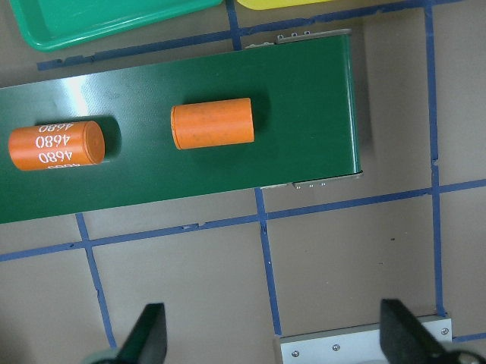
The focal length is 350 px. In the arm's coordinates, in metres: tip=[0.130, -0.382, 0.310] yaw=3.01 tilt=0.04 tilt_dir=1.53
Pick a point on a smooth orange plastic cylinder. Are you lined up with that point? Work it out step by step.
Smooth orange plastic cylinder: pixel (215, 123)
Spot straight below the gripper: (253, 189)
Gap right in the picture ≈ -0.039 m
Gap up in the picture ≈ 0.087 m
Picture right, in the arm's axes = (cos(yaw), sin(yaw)) = (cos(3.01), sin(3.01)) = (-0.991, 0.131)
Picture up, in the arm's axes = (-sin(yaw), cos(yaw)) = (-0.131, -0.991)
Move = gap right * picture right + gap up * picture up = -0.039 * (-0.991, 0.131) + 0.087 * (-0.131, -0.991) = (0.027, -0.091) m
New position = tip + move = (0.130, -0.382) + (0.027, -0.091) = (0.157, -0.473) m
Distance to move = sqrt(0.027^2 + (-0.091)^2) = 0.095 m
Lined up (within 0.02 m)? 0.095 >= 0.02, so no
